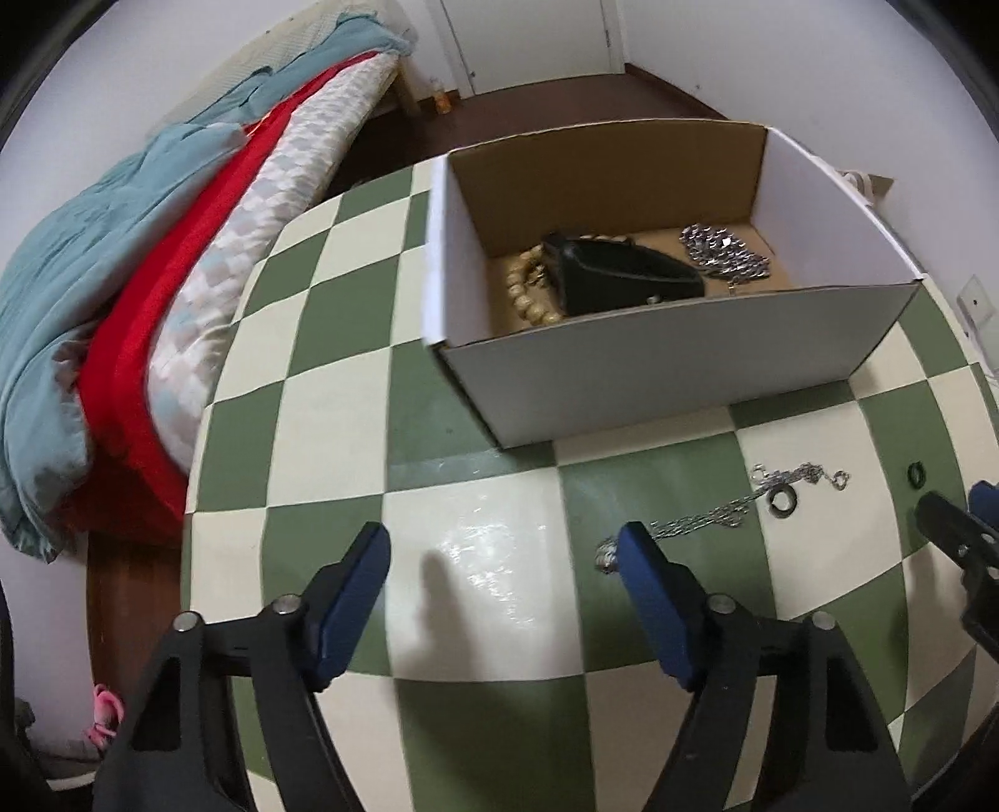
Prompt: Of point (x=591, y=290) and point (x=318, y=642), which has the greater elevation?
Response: point (x=318, y=642)

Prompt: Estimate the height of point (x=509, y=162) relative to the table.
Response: 2.4 in

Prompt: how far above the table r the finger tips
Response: 0.6 in

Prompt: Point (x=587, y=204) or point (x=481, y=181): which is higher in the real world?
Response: point (x=481, y=181)

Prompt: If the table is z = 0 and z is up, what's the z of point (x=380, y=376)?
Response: 0.0 in

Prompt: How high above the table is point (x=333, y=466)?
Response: 0.0 in

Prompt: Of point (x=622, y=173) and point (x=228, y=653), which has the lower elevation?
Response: point (x=622, y=173)

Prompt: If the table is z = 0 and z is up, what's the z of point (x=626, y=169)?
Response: 1.8 in

